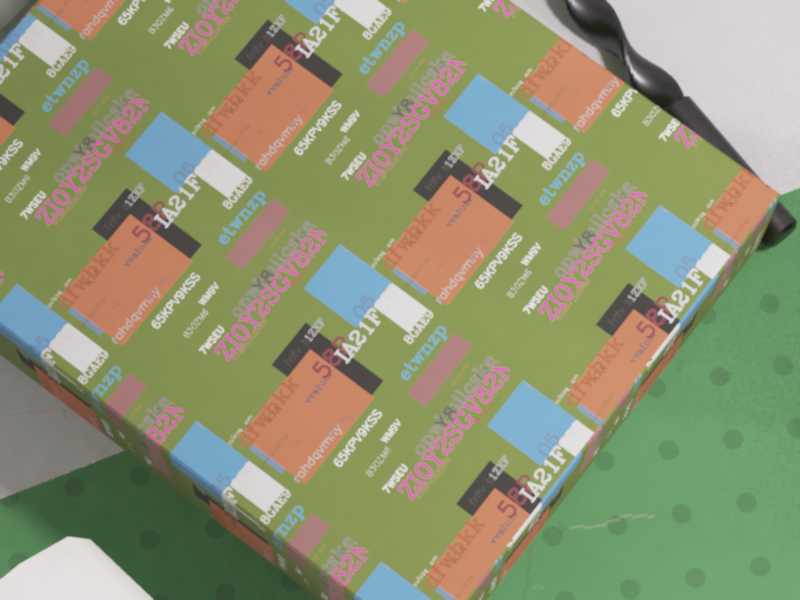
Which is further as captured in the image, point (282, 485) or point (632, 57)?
point (632, 57)

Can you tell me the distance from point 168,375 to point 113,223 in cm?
4.8

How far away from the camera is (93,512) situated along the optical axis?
0.859 meters

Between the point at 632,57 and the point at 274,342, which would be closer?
the point at 274,342

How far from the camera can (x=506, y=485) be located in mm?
805

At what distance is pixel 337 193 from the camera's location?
2.716 ft

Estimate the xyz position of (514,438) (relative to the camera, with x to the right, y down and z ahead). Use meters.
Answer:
(0.033, 0.039, 0.809)

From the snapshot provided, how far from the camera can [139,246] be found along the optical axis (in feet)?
2.701

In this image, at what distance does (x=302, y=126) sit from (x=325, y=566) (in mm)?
131

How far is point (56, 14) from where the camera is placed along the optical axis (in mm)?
842

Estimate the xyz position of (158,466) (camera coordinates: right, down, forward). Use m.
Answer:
(-0.072, 0.049, 0.842)

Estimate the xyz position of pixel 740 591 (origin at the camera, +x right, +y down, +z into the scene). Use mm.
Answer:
(102, 88, 854)

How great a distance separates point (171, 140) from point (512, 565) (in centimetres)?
16.3

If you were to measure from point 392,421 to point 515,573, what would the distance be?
75 mm

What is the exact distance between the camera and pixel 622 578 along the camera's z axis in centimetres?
85.5

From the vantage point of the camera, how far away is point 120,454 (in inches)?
34.00

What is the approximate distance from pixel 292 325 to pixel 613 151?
107mm

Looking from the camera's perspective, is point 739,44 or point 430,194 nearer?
point 430,194

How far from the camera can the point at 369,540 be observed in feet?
2.626

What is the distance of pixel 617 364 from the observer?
81.5 cm
